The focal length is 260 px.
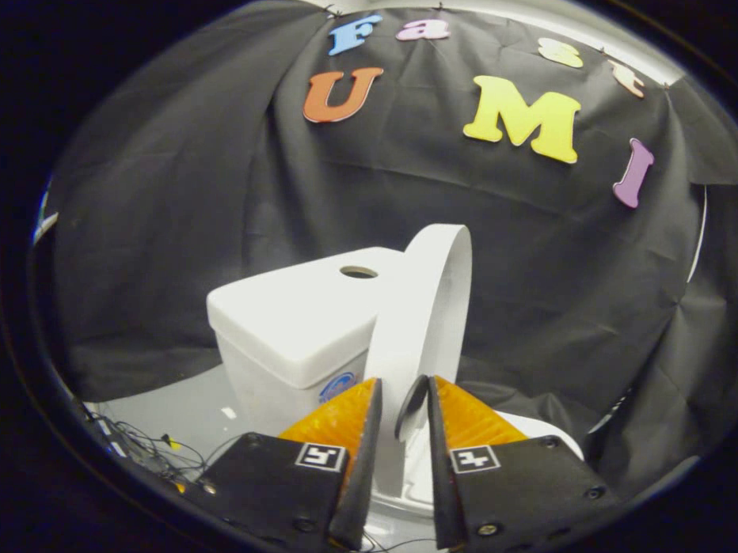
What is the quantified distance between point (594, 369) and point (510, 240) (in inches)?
29.85

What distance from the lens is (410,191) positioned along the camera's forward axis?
867mm

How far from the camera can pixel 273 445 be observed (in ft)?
0.221

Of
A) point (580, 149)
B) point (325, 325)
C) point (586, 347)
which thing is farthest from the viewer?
point (586, 347)

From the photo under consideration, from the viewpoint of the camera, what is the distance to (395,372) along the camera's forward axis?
13.7 cm

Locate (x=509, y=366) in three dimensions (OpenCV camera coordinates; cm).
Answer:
(59.0, 45.3, 91.3)

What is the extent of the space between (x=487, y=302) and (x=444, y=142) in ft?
2.305

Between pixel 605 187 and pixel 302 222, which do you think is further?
pixel 302 222

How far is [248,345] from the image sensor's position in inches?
6.48

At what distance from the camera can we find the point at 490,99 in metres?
0.612

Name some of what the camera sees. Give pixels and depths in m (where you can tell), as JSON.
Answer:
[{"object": "tank", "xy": [295, 323], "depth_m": 0.172}, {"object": "white toilet lid", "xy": [426, 308]}]

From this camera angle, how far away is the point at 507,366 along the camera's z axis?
3.007ft

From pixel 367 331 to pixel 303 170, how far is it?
1001 mm

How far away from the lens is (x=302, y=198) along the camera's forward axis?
3.314ft

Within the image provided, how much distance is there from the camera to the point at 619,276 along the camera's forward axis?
1.948 ft

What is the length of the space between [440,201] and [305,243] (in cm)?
60.6

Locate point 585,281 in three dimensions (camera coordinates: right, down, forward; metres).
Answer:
(0.780, 0.017, 0.681)

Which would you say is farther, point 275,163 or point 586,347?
point 275,163
